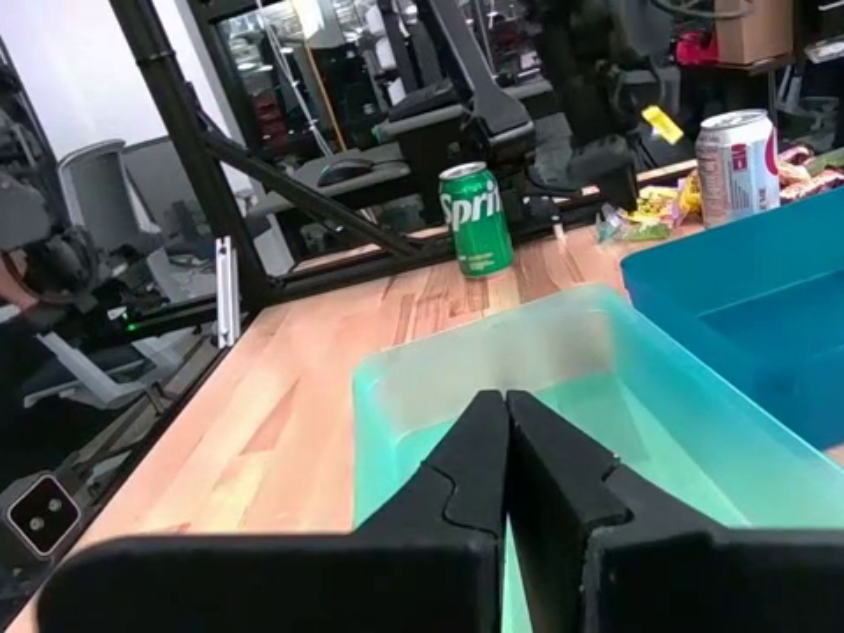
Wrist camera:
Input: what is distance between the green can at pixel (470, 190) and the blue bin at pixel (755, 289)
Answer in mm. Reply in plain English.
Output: Close to 295 mm.
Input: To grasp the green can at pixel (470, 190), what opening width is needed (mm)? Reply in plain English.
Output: About 60 mm, judging by the image.
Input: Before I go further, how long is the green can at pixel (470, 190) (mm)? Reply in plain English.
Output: around 122 mm
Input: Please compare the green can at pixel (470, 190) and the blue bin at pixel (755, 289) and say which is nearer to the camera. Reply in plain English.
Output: Pretty sure it's the blue bin.
